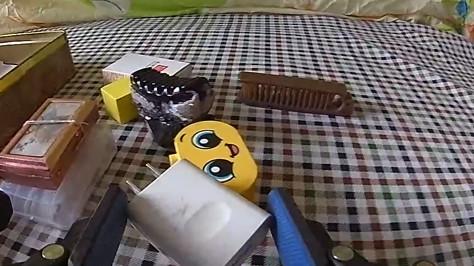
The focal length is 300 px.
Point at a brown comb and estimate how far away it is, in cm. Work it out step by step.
Pixel: (261, 90)
Edges: (294, 111), (298, 76)
Apparent size = √((298 - 294)² + (111 - 76)²) = 35 px
True size ≈ 2.8 cm
Distance from the camera = focal length × true size / apparent size = 300 × 2.8 / 35 = 24.0 cm
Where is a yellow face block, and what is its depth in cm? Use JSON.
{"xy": [212, 145], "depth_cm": 16.5}
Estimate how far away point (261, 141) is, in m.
0.213
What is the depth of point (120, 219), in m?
0.105
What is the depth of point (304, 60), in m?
0.317
